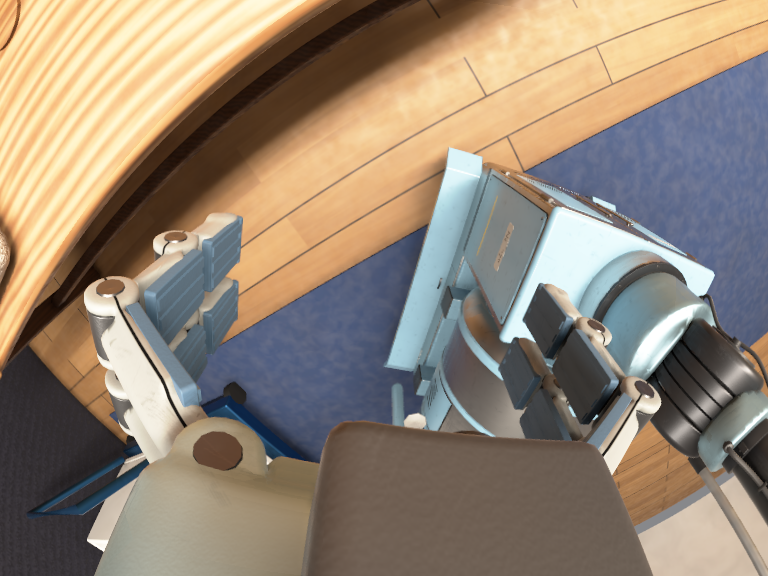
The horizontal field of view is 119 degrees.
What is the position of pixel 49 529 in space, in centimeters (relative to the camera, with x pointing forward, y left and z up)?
(100.1, 163.9, -118.4)

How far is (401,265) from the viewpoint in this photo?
1160 millimetres

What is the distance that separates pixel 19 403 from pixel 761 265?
380.2 cm

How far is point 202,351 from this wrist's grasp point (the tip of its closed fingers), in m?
0.073

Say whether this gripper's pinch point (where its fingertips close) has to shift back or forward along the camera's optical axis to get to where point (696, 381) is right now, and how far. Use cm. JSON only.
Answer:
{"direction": "forward", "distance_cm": 15.3}

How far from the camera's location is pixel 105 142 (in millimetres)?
273

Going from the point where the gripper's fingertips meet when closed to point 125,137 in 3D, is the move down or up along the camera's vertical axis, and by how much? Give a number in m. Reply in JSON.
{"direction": "up", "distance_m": 0.148}

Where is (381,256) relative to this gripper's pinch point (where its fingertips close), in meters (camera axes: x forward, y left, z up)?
(0.996, 0.008, 0.103)

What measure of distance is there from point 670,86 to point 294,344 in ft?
5.315

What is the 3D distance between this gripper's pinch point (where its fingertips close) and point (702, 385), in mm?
394

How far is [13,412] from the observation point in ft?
3.736

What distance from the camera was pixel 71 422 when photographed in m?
1.453

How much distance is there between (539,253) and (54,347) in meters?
2.175

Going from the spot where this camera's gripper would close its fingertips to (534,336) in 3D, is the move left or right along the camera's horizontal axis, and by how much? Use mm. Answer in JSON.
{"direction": "right", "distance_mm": 61}

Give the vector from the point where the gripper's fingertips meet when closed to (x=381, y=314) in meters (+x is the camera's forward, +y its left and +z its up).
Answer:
(1.098, 0.008, -0.084)

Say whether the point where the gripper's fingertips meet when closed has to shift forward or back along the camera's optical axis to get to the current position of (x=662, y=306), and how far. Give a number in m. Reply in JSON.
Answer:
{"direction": "forward", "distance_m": 0.229}

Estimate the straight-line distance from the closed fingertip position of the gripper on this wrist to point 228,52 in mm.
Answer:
256

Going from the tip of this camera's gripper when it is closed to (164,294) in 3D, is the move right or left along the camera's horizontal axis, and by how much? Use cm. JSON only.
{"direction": "left", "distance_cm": 5.5}

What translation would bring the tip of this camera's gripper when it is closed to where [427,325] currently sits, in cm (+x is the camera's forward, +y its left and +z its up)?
(92.9, -12.7, -10.5)

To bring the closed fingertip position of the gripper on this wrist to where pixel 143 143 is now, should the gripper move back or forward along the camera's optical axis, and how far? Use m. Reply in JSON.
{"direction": "forward", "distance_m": 0.132}
